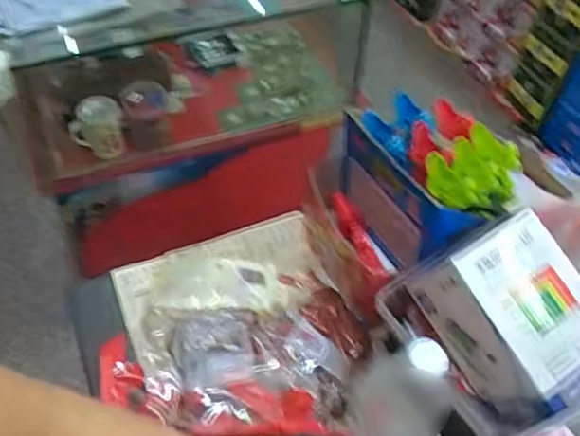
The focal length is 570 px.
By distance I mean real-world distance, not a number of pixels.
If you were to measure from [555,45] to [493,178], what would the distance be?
53.33 inches

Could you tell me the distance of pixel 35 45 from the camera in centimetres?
91.0

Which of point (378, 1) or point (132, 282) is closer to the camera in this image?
point (132, 282)

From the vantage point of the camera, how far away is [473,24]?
213.5 cm

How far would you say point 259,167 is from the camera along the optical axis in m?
1.185

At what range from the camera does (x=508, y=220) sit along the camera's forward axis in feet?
1.720

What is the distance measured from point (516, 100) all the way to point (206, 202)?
1.245m

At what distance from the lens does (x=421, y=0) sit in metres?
2.485

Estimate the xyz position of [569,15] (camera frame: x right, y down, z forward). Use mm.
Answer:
(820, -594, 1664)

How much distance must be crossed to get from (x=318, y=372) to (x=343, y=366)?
1.22 inches

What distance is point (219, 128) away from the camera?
3.904 feet

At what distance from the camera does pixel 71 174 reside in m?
1.090

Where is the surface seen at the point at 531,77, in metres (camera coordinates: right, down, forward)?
(0.780, -0.455, 1.833)

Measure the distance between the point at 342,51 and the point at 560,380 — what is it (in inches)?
33.12

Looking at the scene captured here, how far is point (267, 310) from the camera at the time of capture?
0.660 metres

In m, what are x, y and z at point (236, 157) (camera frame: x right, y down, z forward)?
(-0.111, -0.125, 1.176)

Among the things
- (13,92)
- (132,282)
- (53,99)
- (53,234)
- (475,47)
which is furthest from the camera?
(475,47)

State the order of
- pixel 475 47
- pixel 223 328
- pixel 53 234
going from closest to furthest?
pixel 223 328 → pixel 53 234 → pixel 475 47

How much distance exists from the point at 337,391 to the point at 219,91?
0.866 meters

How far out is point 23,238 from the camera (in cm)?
169.5

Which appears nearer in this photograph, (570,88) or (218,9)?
(218,9)

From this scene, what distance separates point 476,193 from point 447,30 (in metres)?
1.759
